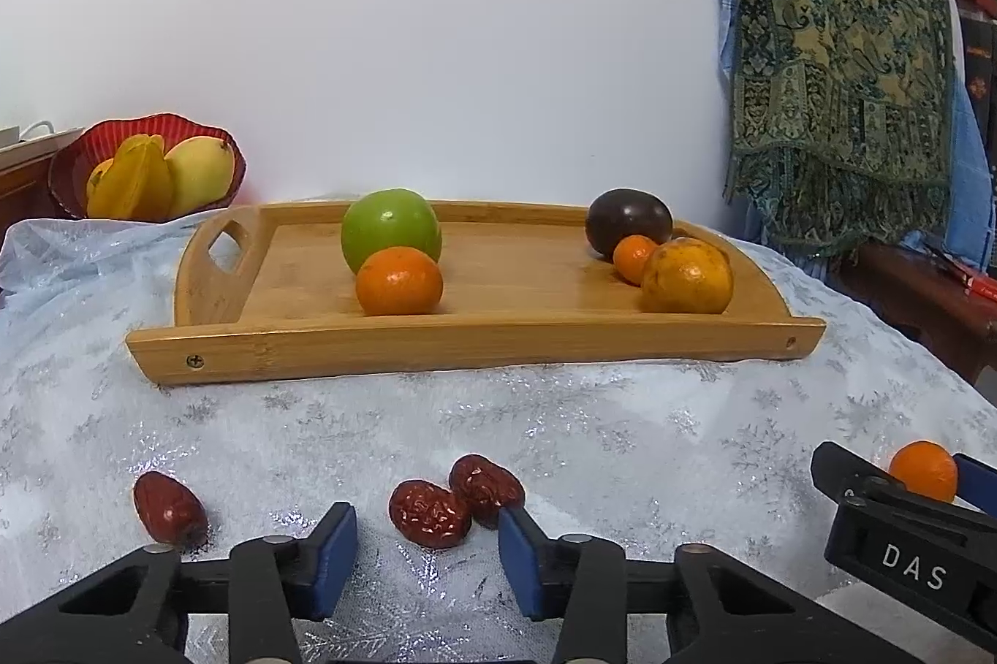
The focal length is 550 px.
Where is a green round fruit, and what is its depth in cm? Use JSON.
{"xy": [395, 216], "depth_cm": 29.3}
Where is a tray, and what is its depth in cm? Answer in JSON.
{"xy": [528, 292], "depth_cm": 32.4}
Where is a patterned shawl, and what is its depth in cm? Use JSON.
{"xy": [845, 78], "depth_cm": 56.9}
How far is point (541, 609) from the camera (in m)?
0.10
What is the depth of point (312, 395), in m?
0.23
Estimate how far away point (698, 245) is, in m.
0.27
